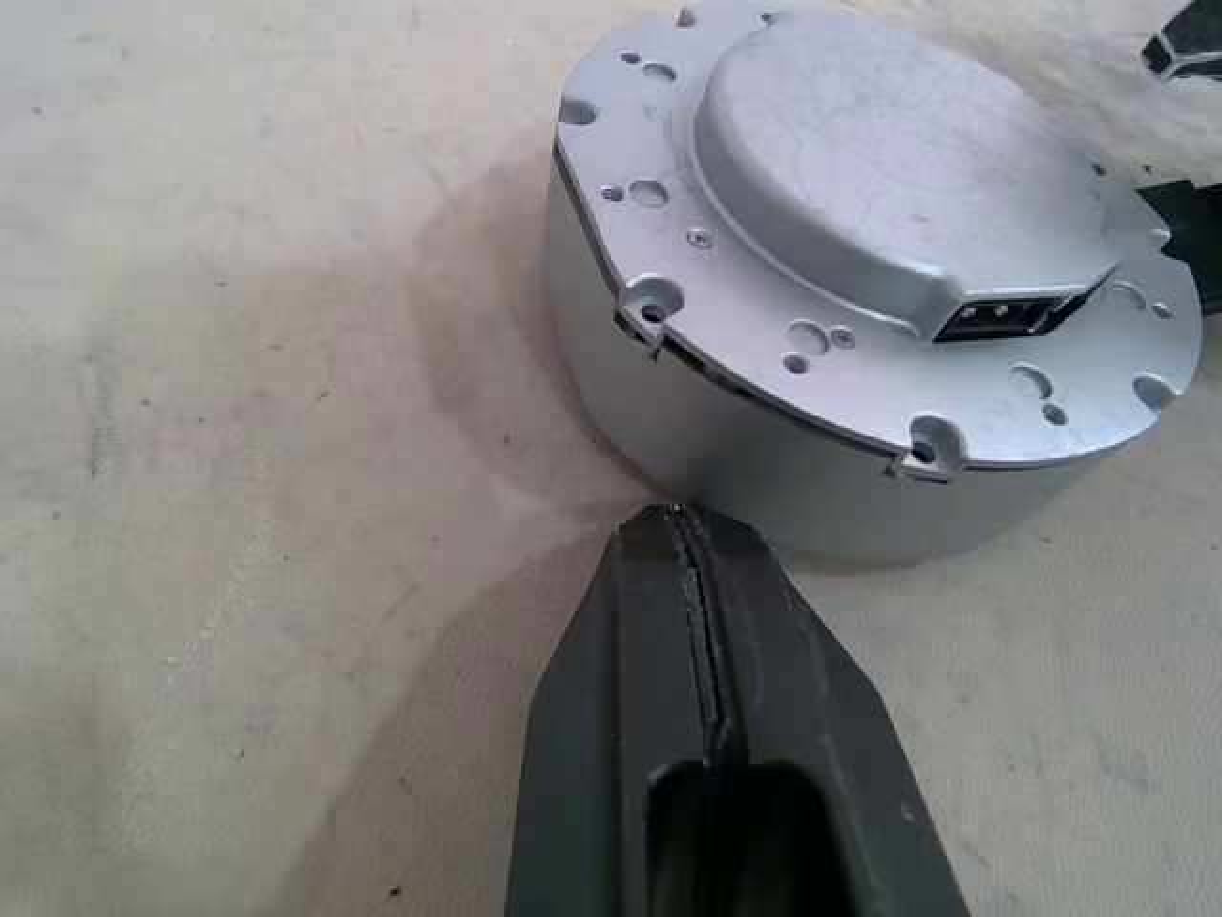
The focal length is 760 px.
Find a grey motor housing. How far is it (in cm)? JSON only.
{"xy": [863, 306], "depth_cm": 9.0}
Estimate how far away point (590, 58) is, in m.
0.116
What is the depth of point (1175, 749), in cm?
10.0
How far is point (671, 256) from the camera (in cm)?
9.2
